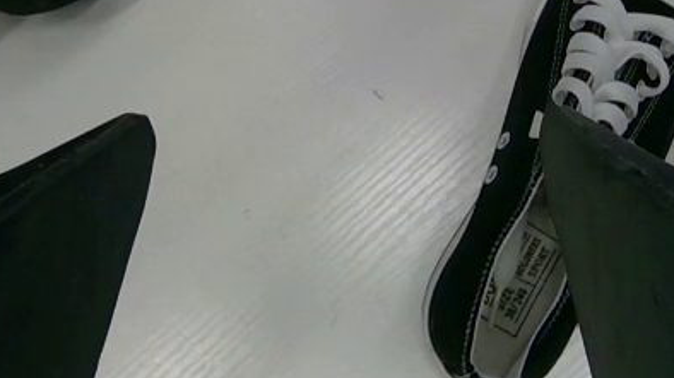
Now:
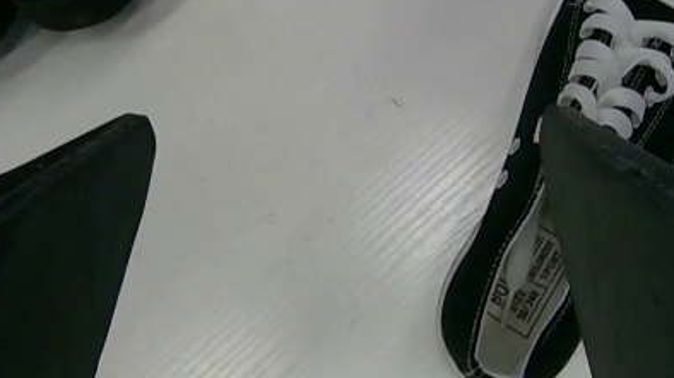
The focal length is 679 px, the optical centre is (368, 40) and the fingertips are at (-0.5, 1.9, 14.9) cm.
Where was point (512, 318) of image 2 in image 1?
[500, 317]
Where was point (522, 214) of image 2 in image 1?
[516, 211]
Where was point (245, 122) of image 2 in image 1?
[219, 114]
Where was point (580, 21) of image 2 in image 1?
[571, 13]
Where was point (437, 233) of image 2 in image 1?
[420, 229]
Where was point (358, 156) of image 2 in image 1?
[338, 150]
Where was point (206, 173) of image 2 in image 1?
[177, 168]
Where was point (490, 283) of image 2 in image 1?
[483, 282]
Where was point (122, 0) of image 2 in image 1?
out of view
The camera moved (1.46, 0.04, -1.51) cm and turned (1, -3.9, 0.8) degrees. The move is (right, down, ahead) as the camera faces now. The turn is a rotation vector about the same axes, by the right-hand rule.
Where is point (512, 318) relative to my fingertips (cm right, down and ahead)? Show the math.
In image 1: (500, 317)
Lens distortion: small
Corrected for the turn = (500, 317) rotated by (-1, 3.9, -0.8) degrees = (554, 333)
Shift in x = 554 − 512 = 42 px
Pixels from centre = 554 − 368 = 186 px
Depth = (focal length × move right − pixels from centre × move ahead) ÷ shift = (679 × 1.46 − 186 × (-1.51)) ÷ 42 = (991.34 − (-280.86)) ÷ 42 = 1272.2 ÷ 42 = 30.3 cm
Right of the camera ≈ 6.5 cm
Down from the camera ≈ 12.5 cm
Offset = (right, down, depth) − fingertips = (6.5, 12.5, 30.3) − (-0.5, 1.9, 14.9) = (7.0, 10.6, 15.4) cm
Would closing now pinch that exact spot? no
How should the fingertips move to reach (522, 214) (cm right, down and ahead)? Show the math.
In image 1: (516, 211)
Lens distortion: small
Corrected for the turn = (516, 211) rotated by (-1, 3.9, -0.8) degrees = (569, 224)
Shift in x = 569 − 522 = 47 px
Pixels from centre = 569 − 368 = 201 px
Depth = (focal length × move right − pixels from centre × move ahead) ÷ shift = (679 × 1.46 − 201 × (-1.51)) ÷ 47 = (991.34 − (-303.51)) ÷ 47 = 1294.85 ÷ 47 = 27.5 cm
Right of the camera = (x − centre x) × depth ÷ focal length = (522 − 368) × 27.5 ÷ 679 = 6.2 cm
Down from the camera = (y − centre y) × depth ÷ focal length = (214 − 40) × 27.5 ÷ 679 = 7.0 cm
Offset = (right, down, depth) − fingertips = (6.2, 7.0, 27.5) − (-0.5, 1.9, 14.9) = (6.7, 5.1, 12.6) cm
Would closing now pinch that exact spot? no
